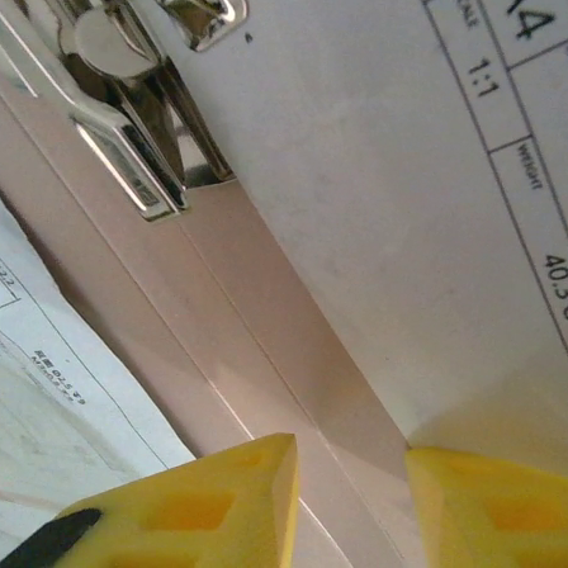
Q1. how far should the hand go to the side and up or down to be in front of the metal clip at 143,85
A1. 2.8 cm left and 6.6 cm up, then it's aligned.

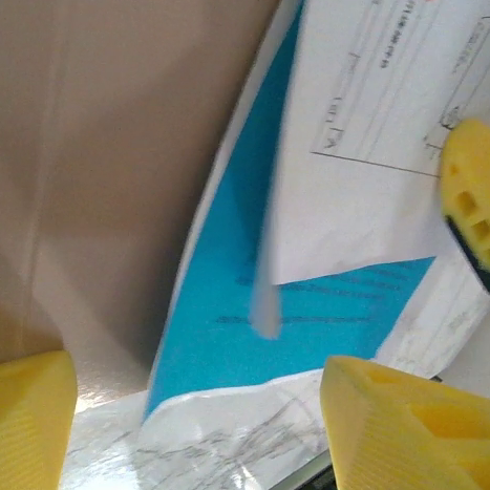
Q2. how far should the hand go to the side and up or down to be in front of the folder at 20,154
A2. 2.8 cm left and 5.4 cm up, then it's aligned.

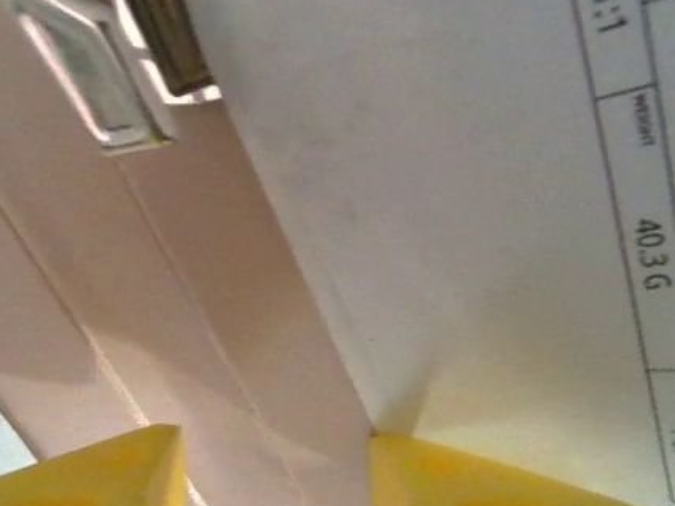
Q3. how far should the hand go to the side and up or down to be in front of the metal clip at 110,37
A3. 1.7 cm left and 6.2 cm up, then it's aligned.

